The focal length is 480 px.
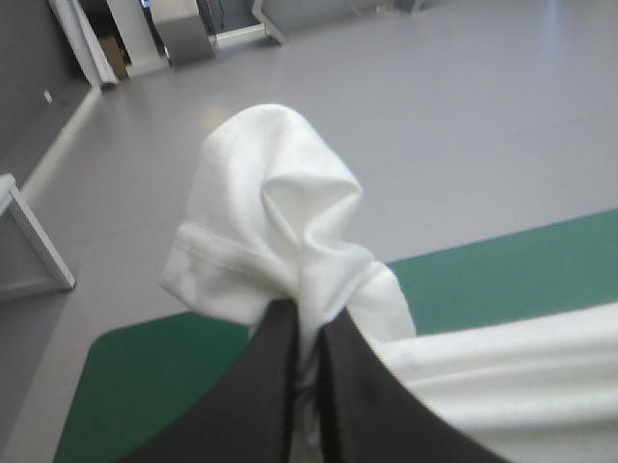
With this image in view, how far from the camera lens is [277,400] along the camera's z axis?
2.94 inches

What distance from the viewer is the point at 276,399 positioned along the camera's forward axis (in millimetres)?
75

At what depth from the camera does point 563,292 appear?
634 millimetres

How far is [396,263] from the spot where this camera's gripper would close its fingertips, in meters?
0.643

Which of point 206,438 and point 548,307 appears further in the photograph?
point 548,307

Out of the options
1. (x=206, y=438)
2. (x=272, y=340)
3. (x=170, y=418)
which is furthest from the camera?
(x=170, y=418)

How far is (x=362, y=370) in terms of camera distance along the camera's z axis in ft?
0.275

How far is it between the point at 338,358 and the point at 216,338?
0.639m

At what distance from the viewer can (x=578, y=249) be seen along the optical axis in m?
0.691

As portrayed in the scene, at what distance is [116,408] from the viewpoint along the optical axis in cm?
62.9

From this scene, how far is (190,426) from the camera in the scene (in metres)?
0.067

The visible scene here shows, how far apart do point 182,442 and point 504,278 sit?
0.684 meters

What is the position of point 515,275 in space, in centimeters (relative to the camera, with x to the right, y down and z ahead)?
(29.4, 9.5, 67.4)

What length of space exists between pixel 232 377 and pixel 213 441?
0.019 m

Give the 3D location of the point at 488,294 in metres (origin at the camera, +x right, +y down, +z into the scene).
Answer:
(0.250, 0.119, 0.657)

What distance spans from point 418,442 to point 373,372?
2.1cm

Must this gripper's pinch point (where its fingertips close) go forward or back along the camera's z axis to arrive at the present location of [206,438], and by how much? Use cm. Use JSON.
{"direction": "back", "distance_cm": 5.7}

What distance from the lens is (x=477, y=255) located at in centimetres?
72.3

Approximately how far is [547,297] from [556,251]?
3.75 inches

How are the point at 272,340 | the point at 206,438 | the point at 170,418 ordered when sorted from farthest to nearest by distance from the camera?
the point at 170,418, the point at 272,340, the point at 206,438

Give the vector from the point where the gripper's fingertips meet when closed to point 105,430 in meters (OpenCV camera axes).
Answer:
(-0.251, 0.248, 0.484)

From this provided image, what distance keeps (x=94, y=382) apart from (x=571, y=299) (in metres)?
0.651

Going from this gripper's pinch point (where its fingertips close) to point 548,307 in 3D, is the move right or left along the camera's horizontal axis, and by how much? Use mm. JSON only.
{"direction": "right", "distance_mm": 312}

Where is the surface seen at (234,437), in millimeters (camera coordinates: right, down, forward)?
(-9, 30, 63)

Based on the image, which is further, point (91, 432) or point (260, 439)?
point (91, 432)

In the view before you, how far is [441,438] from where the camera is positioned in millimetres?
64

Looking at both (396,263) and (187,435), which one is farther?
(396,263)
